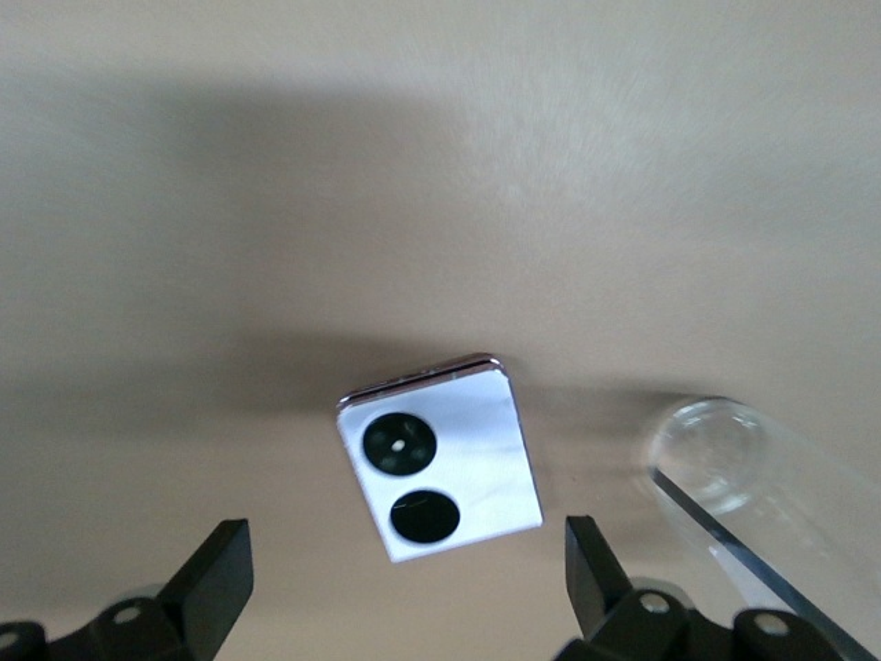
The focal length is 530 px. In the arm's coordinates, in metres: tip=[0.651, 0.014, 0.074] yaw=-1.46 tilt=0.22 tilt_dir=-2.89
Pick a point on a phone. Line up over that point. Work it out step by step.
Phone: at (438, 473)
Where the gripper would land: (411, 424)
Gap right in the picture ~ 0.011 m
Gap up in the picture ~ -0.024 m
Picture right, in the arm's axes = (cos(yaw), sin(yaw)) = (cos(-1.46), sin(-1.46)) = (0.111, -0.994)
Picture up, in the arm's axes = (-sin(yaw), cos(yaw)) = (0.994, 0.111)
Move = gap right * picture right + gap up * picture up = 0.011 * (0.111, -0.994) + (-0.024) * (0.994, 0.111) = (-0.023, -0.014) m
Goal = tip + move = (0.651, 0.014) + (-0.023, -0.014) = (0.628, 0.000) m
Distance to move = sqrt((-0.023)**2 + (-0.014)**2) = 0.027 m
Lined up before moving (within 0.02 m)? 0.027 >= 0.02, so no
